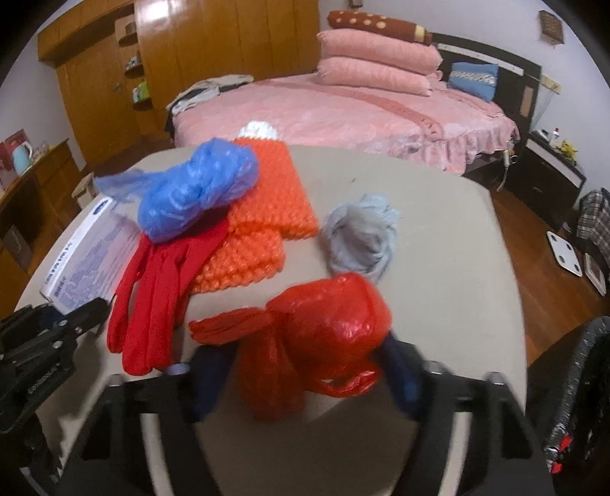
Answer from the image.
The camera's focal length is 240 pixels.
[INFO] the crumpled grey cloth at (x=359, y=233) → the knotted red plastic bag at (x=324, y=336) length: 56 mm
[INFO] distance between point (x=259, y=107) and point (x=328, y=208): 681 mm
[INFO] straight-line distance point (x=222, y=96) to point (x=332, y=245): 1365 mm
